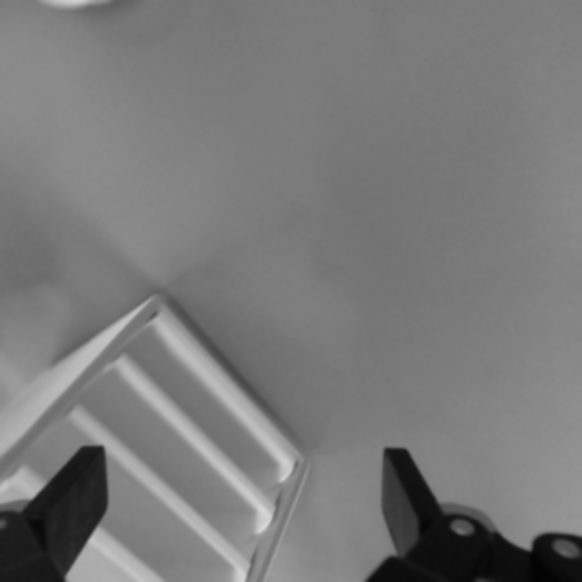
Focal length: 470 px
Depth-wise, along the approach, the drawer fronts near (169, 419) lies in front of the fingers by 317 millimetres.
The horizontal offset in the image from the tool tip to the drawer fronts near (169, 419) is 100 millimetres left.
